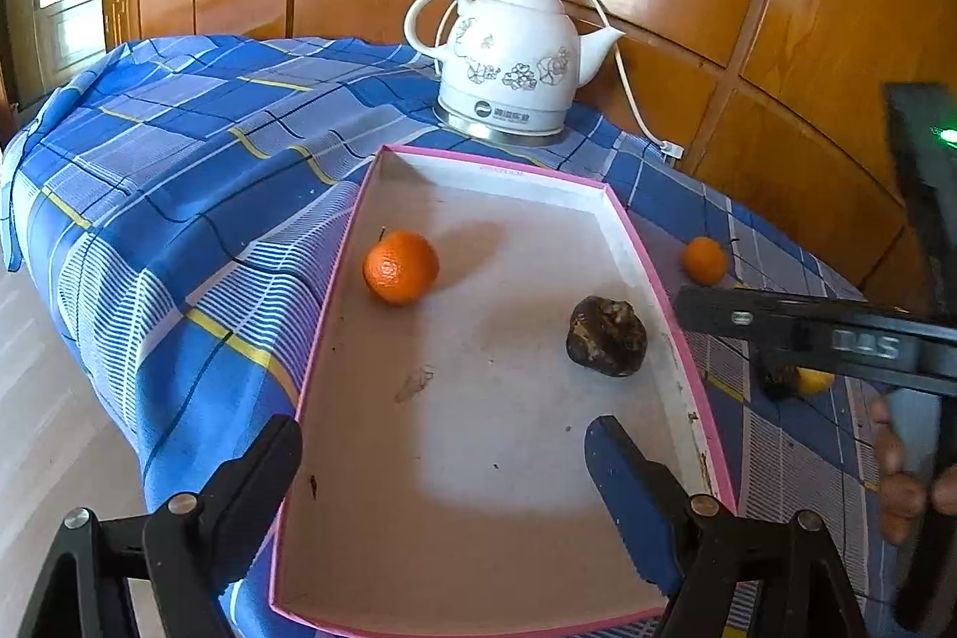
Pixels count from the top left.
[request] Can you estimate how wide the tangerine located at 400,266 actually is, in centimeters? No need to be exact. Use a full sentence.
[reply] The real width of the tangerine located at 400,266 is roughly 4 centimeters.
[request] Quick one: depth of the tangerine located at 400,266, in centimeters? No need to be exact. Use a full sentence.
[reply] From where the picture was taken, the tangerine located at 400,266 is about 20 centimeters away.
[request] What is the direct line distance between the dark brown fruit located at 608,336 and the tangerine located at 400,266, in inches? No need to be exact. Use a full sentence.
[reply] A straight line from the dark brown fruit located at 608,336 to the tangerine located at 400,266 would be 4 inches long.
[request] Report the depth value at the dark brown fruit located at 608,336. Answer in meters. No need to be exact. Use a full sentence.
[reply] Measured from the camera, the dark brown fruit located at 608,336 is 0.20 meters away.
